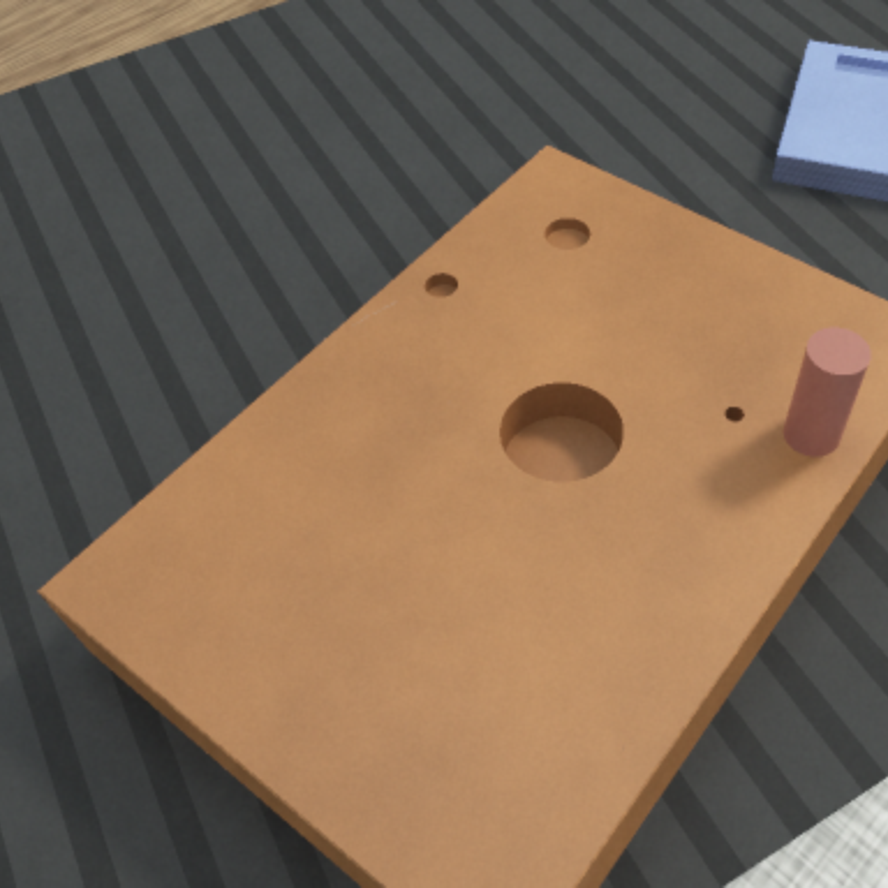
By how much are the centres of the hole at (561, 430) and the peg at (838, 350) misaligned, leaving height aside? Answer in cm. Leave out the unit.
6.7
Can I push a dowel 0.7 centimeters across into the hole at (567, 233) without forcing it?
yes
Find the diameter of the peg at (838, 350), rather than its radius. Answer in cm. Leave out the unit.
1.5
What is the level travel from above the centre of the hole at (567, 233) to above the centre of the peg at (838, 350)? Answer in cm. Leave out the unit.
10.1
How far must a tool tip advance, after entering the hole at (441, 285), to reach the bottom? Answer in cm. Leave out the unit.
0.5
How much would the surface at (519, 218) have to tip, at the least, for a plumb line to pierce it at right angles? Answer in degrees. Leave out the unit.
0
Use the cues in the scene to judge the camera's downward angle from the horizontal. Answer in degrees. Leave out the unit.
53
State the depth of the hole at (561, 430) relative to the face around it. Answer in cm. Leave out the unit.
1.6
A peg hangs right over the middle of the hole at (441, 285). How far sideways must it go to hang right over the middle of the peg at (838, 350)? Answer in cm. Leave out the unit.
11.7
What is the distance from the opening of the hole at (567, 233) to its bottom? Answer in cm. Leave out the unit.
0.4
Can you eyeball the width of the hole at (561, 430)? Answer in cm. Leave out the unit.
3.3
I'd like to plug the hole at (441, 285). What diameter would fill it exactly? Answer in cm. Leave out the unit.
1.0
